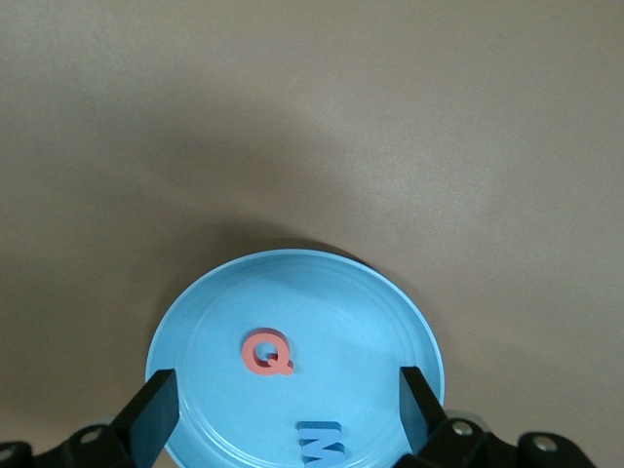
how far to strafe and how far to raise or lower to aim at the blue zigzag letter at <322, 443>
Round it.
right: 2 cm, then down: 10 cm
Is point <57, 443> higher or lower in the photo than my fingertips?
lower
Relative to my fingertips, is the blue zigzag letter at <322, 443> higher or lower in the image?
lower
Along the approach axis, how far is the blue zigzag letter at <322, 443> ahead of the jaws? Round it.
10 cm
